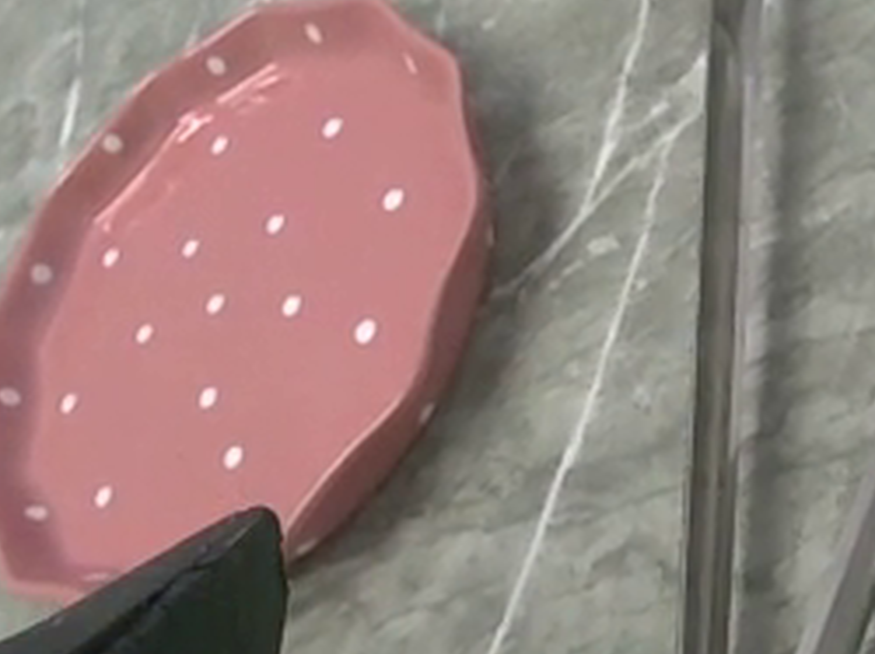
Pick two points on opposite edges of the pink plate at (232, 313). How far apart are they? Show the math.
Physical size: about 19.0 cm
Edges: (12, 586), (446, 56)
Size in the image = sqrt((446 - 12)^2 + (586 - 56)^2) = 685 px
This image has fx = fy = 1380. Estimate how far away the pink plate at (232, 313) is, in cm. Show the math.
Distance from the camera = focal length * physical size / size in the image = 1380 * 19.0 / 685 = 38.3 cm
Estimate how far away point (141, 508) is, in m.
0.385
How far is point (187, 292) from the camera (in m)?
0.414
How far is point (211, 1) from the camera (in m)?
0.497
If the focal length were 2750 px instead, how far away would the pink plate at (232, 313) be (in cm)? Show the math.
Distance from the camera = focal length * physical size / size in the image = 2750 * 19.0 / 685 = 76.3 cm
